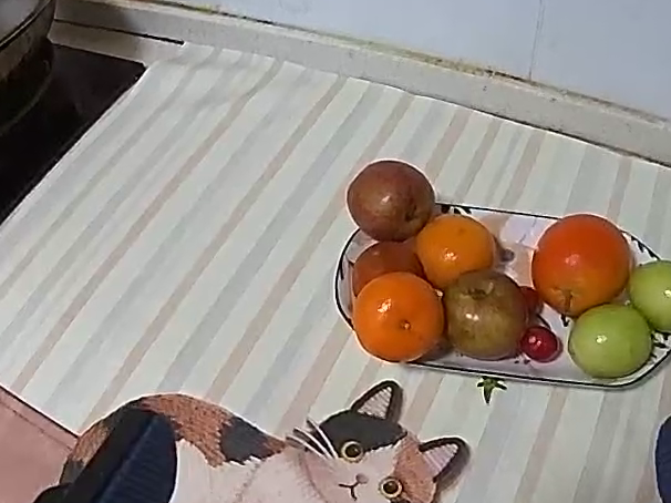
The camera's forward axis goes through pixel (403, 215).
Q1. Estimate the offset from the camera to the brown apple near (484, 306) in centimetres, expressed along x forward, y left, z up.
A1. (47.0, -5.0, -5.7)

